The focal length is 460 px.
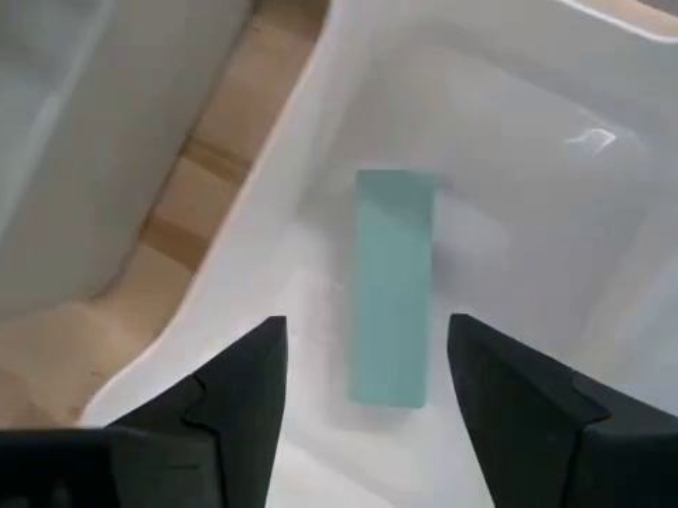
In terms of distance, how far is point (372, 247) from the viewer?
183 millimetres

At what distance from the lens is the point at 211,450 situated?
0.190 feet

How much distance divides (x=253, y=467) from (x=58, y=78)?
22.7 centimetres

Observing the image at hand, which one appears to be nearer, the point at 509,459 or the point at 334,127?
the point at 509,459

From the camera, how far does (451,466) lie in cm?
19.1

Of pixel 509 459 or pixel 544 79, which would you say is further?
pixel 544 79

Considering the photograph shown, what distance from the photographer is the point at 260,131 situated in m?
0.21

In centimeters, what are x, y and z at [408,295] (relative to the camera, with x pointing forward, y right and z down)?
(18.0, 2.7, 1.6)

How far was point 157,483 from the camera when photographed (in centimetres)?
4.4

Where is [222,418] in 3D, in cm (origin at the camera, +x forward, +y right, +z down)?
(6.2, -1.6, 2.2)

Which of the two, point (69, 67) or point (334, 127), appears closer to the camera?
point (334, 127)

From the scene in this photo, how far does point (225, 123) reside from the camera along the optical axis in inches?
8.26

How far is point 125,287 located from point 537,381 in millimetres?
197

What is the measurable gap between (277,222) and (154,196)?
6.5 centimetres

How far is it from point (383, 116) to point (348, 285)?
0.243ft

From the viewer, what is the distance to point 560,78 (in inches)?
7.05

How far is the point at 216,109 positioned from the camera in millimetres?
211

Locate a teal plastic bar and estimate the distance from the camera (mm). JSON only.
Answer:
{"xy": [394, 287], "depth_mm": 181}
